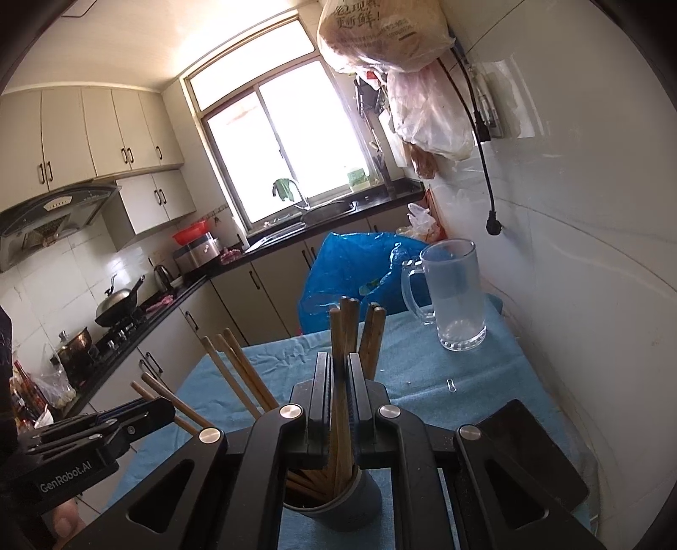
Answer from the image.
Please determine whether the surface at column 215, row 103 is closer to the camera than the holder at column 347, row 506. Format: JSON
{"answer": false}
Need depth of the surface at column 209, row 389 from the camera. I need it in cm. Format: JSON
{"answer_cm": 49.1}
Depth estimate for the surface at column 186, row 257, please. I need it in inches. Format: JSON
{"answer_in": 59.3}
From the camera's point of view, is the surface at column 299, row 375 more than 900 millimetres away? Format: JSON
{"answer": false}
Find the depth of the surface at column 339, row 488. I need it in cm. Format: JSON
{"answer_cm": 15.9}
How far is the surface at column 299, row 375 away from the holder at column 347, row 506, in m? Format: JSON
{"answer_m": 0.297}
